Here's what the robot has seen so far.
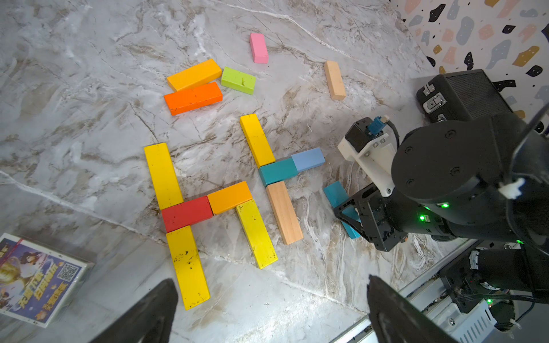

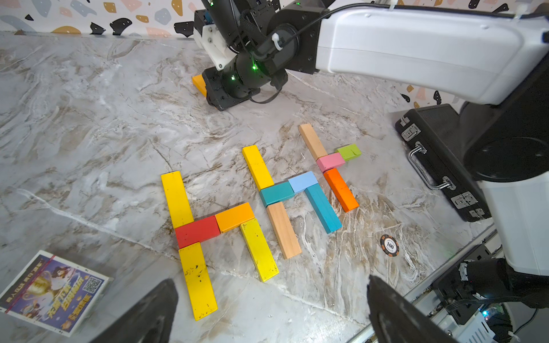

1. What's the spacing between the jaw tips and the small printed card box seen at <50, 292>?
29.4cm.
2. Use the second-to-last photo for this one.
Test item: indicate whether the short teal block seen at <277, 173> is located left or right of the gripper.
Right.
